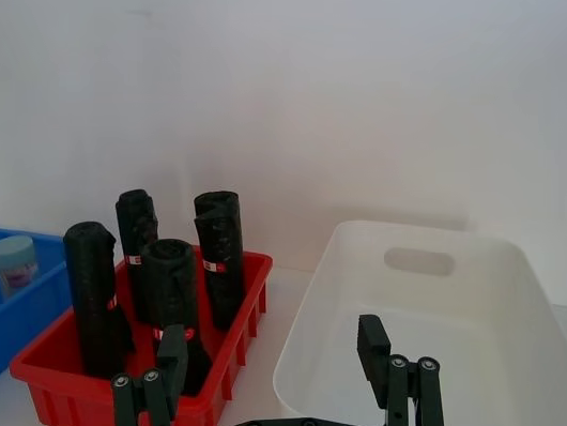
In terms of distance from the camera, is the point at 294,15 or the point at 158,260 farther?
the point at 294,15

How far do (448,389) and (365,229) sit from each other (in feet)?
0.613

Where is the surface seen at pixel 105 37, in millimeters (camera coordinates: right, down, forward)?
(-246, -241, 560)

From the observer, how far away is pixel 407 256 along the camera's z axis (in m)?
0.508

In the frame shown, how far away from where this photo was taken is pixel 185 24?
52.9 centimetres

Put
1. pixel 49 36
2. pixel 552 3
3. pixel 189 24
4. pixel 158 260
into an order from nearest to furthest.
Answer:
pixel 158 260
pixel 552 3
pixel 189 24
pixel 49 36

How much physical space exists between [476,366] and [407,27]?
1.226 feet

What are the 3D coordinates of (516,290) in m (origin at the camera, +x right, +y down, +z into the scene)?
(0.233, 0.078, 0.434)

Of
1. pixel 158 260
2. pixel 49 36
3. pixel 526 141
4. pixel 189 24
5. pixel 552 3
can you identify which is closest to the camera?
pixel 158 260

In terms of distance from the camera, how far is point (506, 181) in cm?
51.4

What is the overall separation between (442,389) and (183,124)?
0.449 meters

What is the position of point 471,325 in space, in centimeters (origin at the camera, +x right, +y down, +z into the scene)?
(21.5, 13.0, 49.7)

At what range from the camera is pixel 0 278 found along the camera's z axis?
499 mm

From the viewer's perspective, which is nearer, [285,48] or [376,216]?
[285,48]

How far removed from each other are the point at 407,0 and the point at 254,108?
0.718ft

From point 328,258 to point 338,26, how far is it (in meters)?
0.270

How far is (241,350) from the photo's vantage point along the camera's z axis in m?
0.432

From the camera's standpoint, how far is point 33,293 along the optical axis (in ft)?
1.476

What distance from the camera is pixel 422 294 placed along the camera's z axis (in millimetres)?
516

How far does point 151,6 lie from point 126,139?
19.0 cm

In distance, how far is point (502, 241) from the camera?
1.523ft

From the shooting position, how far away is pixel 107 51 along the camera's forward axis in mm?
567

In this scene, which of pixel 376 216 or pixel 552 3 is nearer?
pixel 552 3
